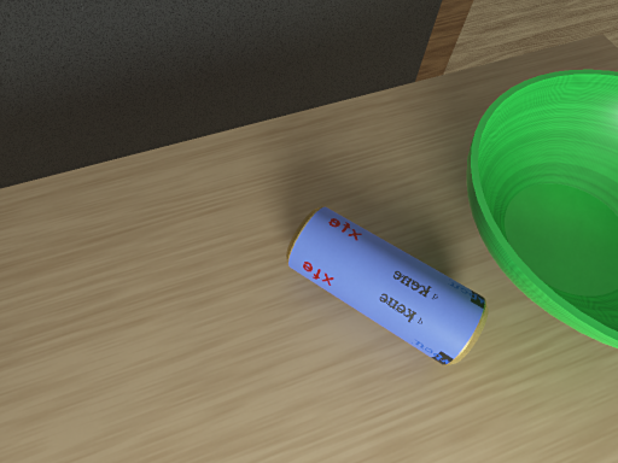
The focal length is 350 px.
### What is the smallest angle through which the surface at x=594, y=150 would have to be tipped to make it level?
46 degrees.

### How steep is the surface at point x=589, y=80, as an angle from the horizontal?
79 degrees.

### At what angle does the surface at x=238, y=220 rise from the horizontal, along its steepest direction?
0 degrees.

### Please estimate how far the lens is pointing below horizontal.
64 degrees.

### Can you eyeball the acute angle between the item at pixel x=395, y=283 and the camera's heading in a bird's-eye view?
56 degrees.

